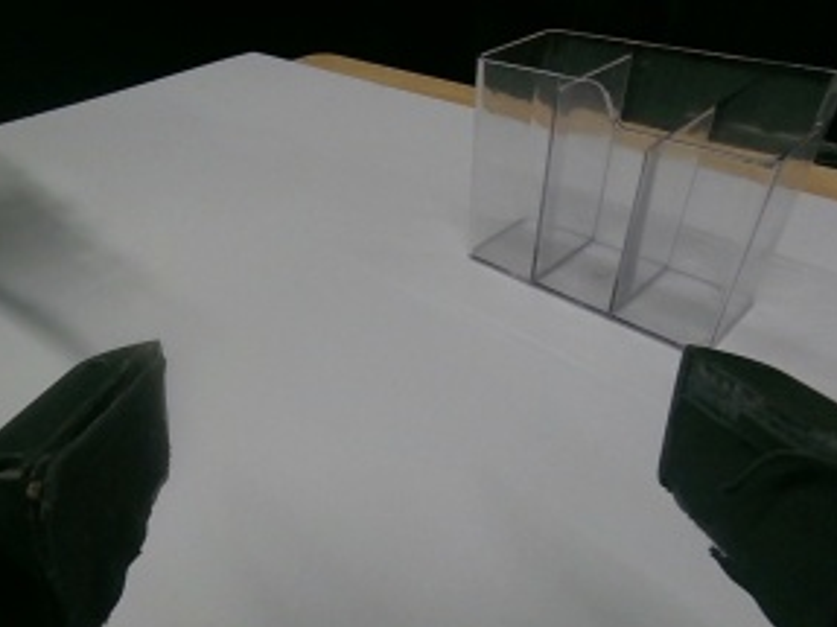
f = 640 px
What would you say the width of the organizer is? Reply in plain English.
Best guess: 5.2 inches.
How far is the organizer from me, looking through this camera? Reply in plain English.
It's roughly 9.5 inches from the lens.
